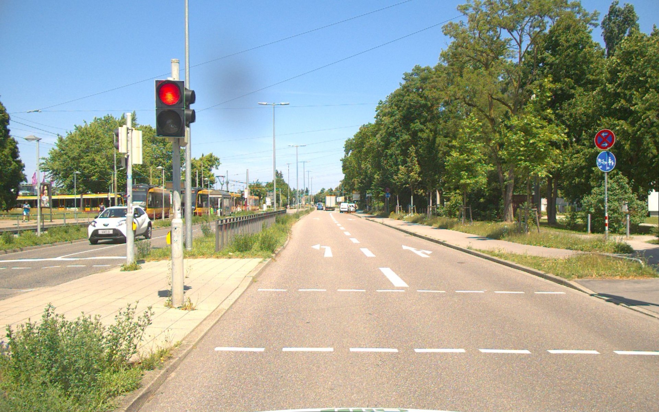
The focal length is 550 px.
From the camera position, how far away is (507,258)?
14783 millimetres

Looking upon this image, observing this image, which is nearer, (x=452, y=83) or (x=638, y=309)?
(x=638, y=309)

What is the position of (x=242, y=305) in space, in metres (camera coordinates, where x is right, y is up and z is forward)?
(-1.38, -1.47, 8.29)

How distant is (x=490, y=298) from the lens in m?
9.14

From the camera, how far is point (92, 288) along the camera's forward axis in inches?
370

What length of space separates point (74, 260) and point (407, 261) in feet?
31.9

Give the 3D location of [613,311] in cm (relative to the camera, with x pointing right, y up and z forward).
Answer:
(406, -152, 807)

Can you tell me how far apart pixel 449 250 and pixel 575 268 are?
7.21 m

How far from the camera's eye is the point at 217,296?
28.9 feet

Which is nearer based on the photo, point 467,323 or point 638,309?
point 467,323

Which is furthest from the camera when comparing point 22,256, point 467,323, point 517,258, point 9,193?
point 9,193

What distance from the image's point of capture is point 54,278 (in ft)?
39.6

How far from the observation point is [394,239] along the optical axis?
2488 cm

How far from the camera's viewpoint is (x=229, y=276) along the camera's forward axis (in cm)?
1074

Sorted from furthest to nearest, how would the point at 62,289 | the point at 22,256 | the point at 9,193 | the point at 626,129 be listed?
the point at 9,193, the point at 626,129, the point at 22,256, the point at 62,289

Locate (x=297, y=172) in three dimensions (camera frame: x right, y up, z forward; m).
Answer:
(-4.85, 3.65, 71.08)

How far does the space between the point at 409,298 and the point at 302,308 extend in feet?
6.34

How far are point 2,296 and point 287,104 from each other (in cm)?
3306

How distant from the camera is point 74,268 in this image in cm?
1400

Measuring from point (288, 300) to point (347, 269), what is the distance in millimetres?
4281

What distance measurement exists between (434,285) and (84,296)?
605 centimetres

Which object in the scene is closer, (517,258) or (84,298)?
(84,298)

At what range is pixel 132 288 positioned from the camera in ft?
30.3
